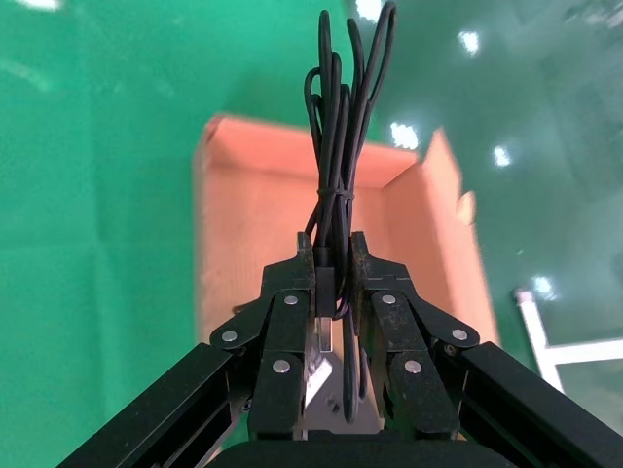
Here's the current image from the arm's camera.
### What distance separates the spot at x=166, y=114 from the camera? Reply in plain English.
The depth is 13.3 in.

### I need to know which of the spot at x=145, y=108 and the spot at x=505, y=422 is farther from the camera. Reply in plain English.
It's the spot at x=145, y=108.

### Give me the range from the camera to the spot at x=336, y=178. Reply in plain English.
The camera is 5.8 in from the spot at x=336, y=178.

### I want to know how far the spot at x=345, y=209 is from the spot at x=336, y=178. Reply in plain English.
Around 0.5 in.

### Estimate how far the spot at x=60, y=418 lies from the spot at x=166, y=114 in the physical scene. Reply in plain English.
About 8.9 in, straight-line.

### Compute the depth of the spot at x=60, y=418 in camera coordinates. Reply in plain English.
It's about 9.3 in away.

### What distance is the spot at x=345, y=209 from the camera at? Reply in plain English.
6.0 in.

